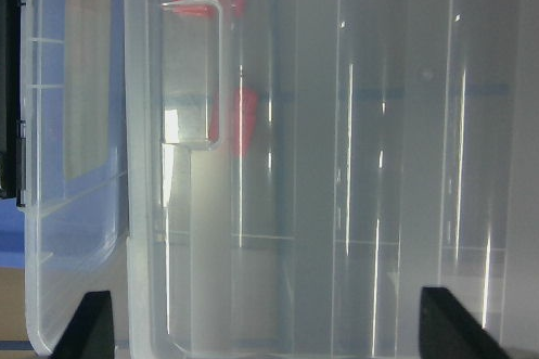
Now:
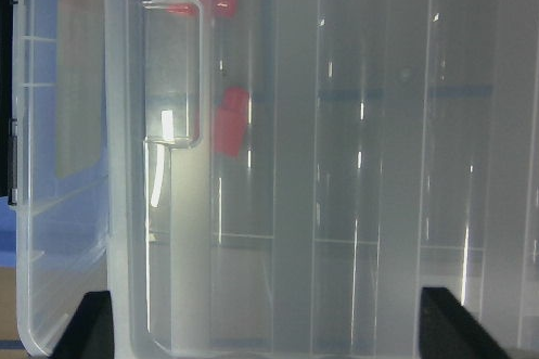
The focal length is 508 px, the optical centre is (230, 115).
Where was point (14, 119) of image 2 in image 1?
[22, 121]
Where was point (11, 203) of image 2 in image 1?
[19, 204]
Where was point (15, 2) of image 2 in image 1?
[23, 4]
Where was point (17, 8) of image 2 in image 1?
[25, 9]
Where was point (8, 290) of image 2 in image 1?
[15, 290]
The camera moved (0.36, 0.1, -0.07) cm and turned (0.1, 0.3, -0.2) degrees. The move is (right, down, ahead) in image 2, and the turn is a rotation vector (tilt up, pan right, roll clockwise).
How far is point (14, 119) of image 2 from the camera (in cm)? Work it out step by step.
In image 1: (22, 121)
Lens distortion: small
With the camera's turn undone = (22, 121) rotated by (-0.1, -0.3, 0.2) degrees = (19, 121)
Shift in x = 19 − 14 = 5 px, too small to triangulate
Depth ≈ 30.9 cm
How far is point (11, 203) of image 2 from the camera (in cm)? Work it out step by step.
In image 1: (19, 204)
Lens distortion: small
With the camera's turn undone = (19, 204) rotated by (-0.1, -0.3, 0.2) degrees = (15, 204)
Shift in x = 15 − 11 = 4 px, too small to triangulate
Depth ≈ 31.7 cm
